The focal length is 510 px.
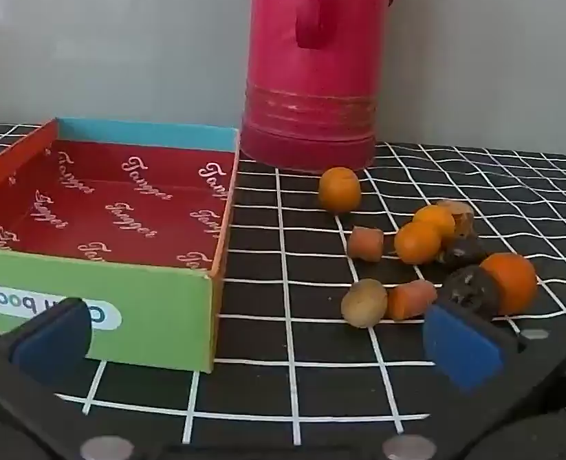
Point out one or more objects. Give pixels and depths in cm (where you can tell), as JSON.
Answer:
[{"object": "tall red thermos", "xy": [317, 4], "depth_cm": 41.2}, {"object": "open cardboard box", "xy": [53, 287]}, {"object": "small potato", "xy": [364, 301], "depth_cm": 27.5}]

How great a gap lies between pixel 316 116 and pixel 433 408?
328mm

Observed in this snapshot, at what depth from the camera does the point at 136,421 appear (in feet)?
0.672

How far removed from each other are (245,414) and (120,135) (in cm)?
28.6

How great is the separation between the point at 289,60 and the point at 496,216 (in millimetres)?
243

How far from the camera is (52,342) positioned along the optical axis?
10.1cm

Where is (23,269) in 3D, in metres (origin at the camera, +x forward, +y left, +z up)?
(0.207, 0.115, -0.019)

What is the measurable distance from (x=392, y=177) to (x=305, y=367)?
0.304 meters

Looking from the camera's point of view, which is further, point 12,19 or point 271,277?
point 12,19

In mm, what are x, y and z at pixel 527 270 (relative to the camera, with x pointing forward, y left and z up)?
(294, -152, -28)

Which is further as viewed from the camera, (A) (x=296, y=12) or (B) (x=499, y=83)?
(B) (x=499, y=83)

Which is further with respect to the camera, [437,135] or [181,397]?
[437,135]

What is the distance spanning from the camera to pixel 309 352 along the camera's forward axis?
0.858 feet

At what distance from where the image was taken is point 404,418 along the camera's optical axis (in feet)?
0.723

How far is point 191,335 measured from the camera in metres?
0.225

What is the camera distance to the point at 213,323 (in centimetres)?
22.6

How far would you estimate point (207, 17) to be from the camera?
0.578 metres

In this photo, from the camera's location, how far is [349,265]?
34.6 cm
